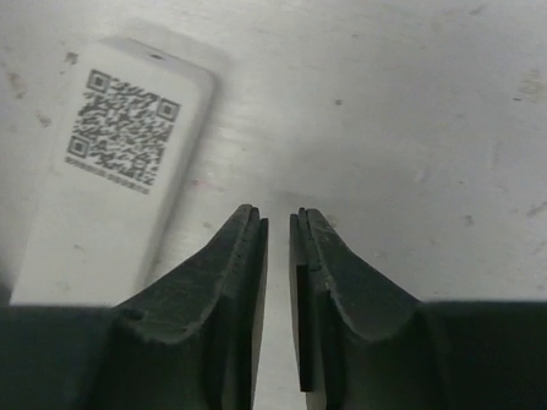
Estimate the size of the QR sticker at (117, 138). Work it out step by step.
Physical size ≈ 2.7 cm
Edges: (104, 176), (136, 86)
Apparent size = √((136 - 104)² + (176 - 86)²) = 96 px
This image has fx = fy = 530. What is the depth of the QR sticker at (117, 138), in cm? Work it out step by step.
Depth = focal length × physical size / apparent size = 530 × 2.7 / 96 = 14.9 cm
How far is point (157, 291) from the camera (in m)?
0.09
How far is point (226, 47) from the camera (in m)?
0.16
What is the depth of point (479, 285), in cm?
17.4
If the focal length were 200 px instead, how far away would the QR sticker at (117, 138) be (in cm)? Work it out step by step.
Depth = focal length × physical size / apparent size = 200 × 2.7 / 96 = 5.6 cm
